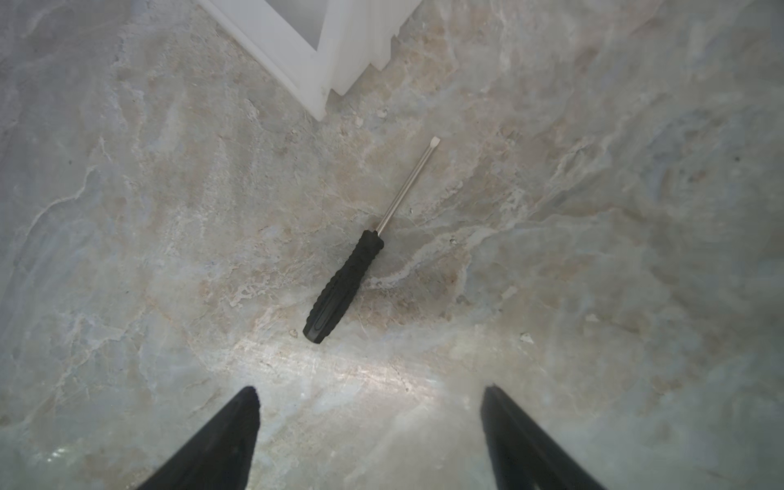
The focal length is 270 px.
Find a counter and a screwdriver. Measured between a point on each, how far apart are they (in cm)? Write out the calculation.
Counter: at (127, 212), depth ≈ 19.5 cm
Screwdriver: at (347, 279), depth ≈ 17.2 cm
Difference across the image ≈ 16.6 cm
Depth difference = 19.5 - 17.2 = 2.3 cm
Distance = sqrt(difference across the image^2 + depth difference^2) = sqrt(16.6^2 + 2.3^2) = 16.8 cm
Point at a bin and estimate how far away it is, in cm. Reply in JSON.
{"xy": [296, 55], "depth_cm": 14.2}
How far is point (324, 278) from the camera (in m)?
0.19
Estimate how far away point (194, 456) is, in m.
0.06
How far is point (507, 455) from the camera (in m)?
0.08
